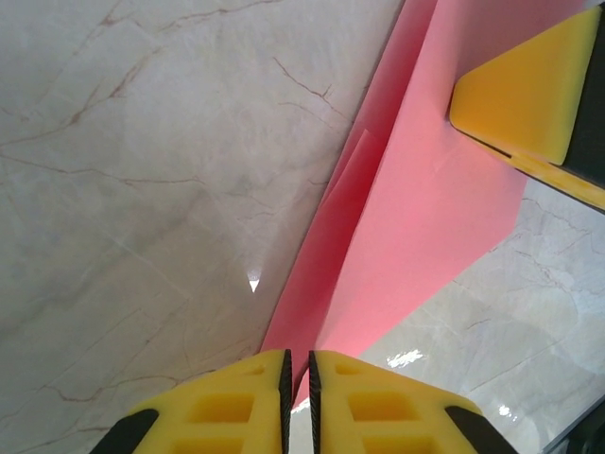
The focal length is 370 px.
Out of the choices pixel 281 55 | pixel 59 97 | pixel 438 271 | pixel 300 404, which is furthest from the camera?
pixel 438 271

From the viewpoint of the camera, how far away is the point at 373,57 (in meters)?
0.100

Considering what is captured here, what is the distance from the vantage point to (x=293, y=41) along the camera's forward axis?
0.087 m

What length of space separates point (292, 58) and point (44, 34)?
49mm

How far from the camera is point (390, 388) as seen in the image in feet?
0.230

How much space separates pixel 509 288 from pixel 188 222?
0.522 feet

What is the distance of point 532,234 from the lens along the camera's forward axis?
0.176 meters

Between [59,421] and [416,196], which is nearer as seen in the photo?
[59,421]

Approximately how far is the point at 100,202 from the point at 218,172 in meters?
0.025

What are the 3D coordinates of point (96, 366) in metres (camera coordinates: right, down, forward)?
(-0.043, 0.030, 0.080)

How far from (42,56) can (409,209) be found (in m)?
0.102

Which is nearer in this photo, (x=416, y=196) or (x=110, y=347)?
(x=110, y=347)

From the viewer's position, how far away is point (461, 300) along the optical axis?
0.155 meters

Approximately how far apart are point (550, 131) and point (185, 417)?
0.323ft

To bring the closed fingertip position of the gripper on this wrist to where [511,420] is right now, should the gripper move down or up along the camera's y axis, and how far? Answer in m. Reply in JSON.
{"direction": "down", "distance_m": 0.079}

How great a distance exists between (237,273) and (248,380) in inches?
1.11

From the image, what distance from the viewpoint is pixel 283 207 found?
0.096 meters

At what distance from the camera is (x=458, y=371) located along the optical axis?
168 mm

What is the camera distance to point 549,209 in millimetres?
179

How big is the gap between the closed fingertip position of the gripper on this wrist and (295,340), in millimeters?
16

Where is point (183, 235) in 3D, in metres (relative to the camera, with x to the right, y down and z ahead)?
(-0.025, 0.002, 0.083)

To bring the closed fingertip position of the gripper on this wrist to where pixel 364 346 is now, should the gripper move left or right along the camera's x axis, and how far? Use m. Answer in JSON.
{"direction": "right", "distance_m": 0.022}

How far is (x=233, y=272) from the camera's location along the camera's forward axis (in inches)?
3.66

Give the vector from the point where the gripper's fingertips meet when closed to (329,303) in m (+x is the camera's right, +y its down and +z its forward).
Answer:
(0.009, -0.013, 0.019)

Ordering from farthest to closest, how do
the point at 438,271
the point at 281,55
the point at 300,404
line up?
the point at 438,271 > the point at 300,404 > the point at 281,55

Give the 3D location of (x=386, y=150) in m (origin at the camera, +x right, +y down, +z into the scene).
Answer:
(0.026, -0.023, 0.110)

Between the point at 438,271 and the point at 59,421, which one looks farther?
the point at 438,271
